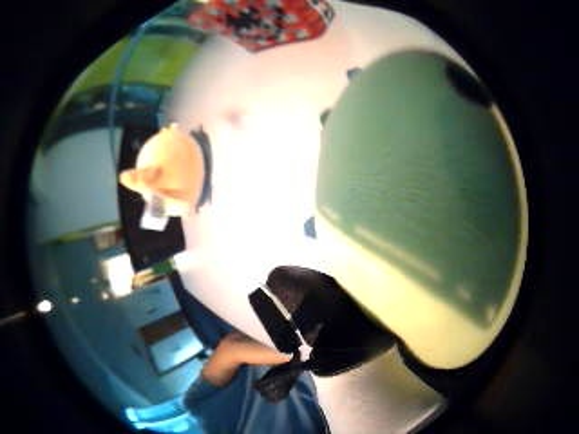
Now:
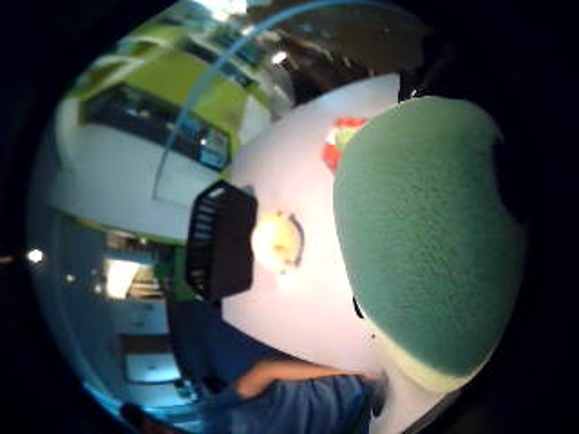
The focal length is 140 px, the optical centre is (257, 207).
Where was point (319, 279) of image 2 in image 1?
[239, 224]
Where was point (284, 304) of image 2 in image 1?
[214, 269]
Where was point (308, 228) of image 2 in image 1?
[212, 138]
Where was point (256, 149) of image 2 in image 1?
[176, 78]
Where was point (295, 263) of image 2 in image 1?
[208, 202]
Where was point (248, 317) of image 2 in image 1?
[196, 285]
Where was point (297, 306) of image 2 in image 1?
[226, 272]
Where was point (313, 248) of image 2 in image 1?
[222, 168]
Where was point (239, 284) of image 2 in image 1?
[165, 247]
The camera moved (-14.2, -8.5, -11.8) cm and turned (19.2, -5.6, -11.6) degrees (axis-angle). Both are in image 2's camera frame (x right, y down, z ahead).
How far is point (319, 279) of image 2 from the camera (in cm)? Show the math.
Same point in image 1: (239, 224)
Lens distortion: too large to triangulate
Estimated depth ≈ 25.7 cm
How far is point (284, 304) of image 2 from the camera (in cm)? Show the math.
Same point in image 1: (214, 269)
Lens distortion: too large to triangulate
Estimated depth ≈ 29.3 cm
